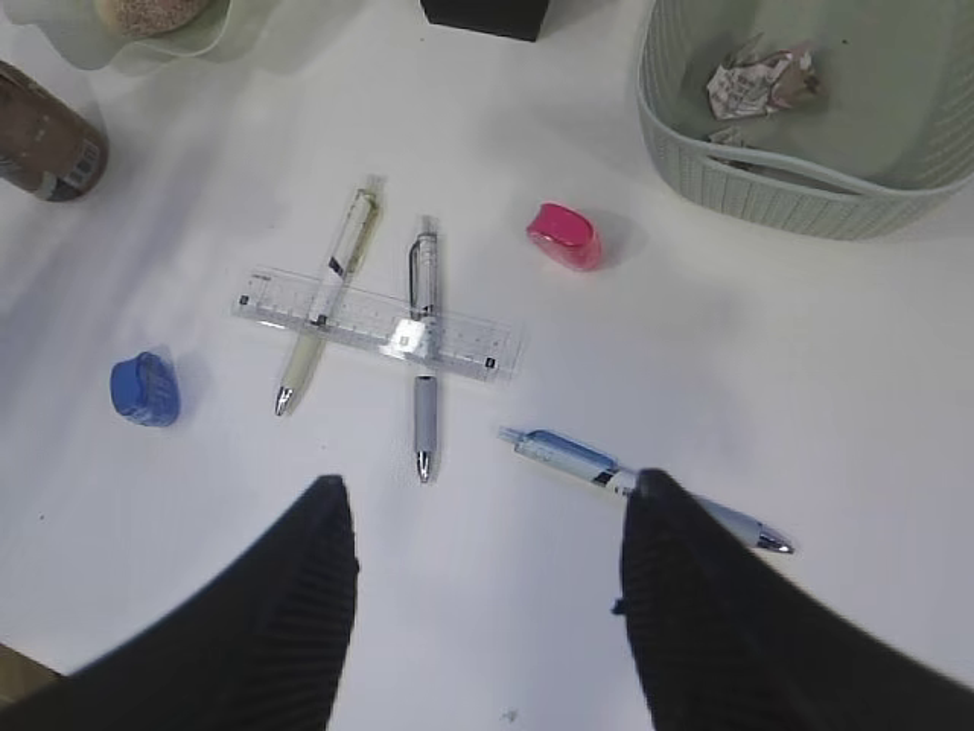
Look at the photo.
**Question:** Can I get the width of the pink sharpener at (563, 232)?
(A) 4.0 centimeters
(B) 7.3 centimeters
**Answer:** A

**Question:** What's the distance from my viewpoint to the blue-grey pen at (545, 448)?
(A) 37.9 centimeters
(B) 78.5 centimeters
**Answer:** A

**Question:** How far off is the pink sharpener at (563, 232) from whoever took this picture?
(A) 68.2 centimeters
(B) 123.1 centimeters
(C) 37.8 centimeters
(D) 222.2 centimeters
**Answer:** C

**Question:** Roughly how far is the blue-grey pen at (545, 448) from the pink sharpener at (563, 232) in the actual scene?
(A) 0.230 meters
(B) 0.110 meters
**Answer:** B

